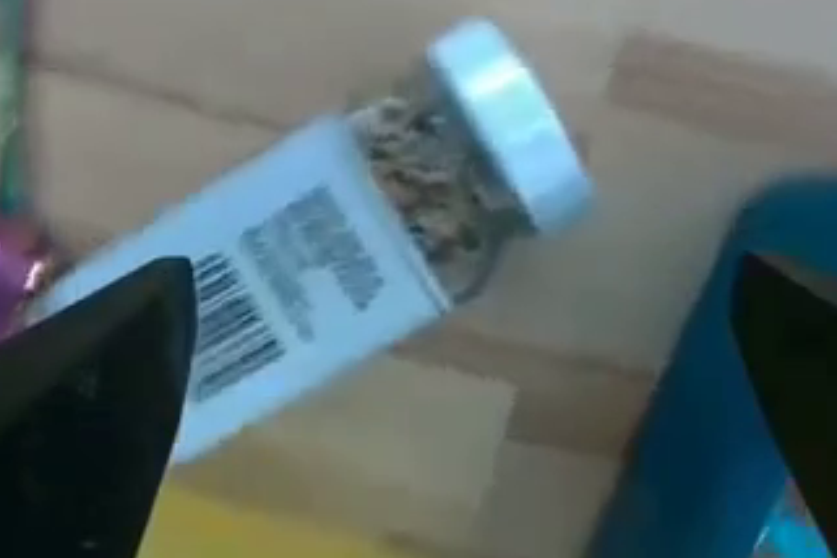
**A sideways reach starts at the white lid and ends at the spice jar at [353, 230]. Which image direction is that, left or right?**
Left

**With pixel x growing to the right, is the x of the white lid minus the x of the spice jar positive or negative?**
Positive

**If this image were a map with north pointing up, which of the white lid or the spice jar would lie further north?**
The white lid

